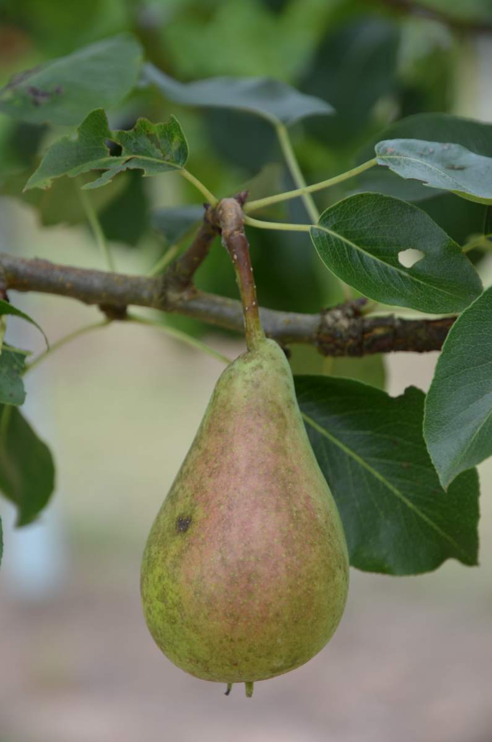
Checking the green leaf at pixel (387, 478) against the green pear at pixel (245, 537), the one with less depth is the green pear.
The bigger of the two, the pear stem at pixel (241, 264) or the green pear at pixel (245, 537), is the green pear.
The green pear at pixel (245, 537) measures 5.1 cm across.
The pear stem at pixel (241, 264) appears at a camera distance of 37.4 cm.
